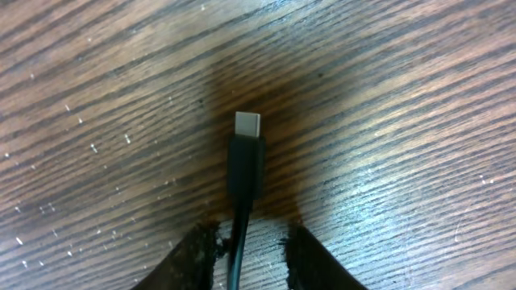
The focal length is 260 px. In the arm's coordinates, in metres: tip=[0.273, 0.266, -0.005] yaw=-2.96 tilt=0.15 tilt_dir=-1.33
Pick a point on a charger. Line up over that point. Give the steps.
Charger: at (245, 164)
Spot straight below the gripper: (255, 236)
Gap right in the picture ≈ -0.003 m
Gap up in the picture ≈ 0.030 m
Picture right, in the arm's axes = (cos(yaw), sin(yaw)) = (cos(-2.96), sin(-2.96)) = (-0.984, -0.181)
Picture up, in the arm's axes = (-sin(yaw), cos(yaw)) = (0.181, -0.984)
Move = gap right · picture right + gap up · picture up = -0.003 · (-0.984, -0.181) + 0.030 · (0.181, -0.984) = (0.008, -0.029) m
Target = tip + move = (0.273, 0.266) + (0.008, -0.029) = (0.281, 0.237) m
Length of the move = √(0.008² + (-0.029)²) = 0.030 m
Lined up before the move (within 0.02 m)? 0.030 ≥ 0.02, so no
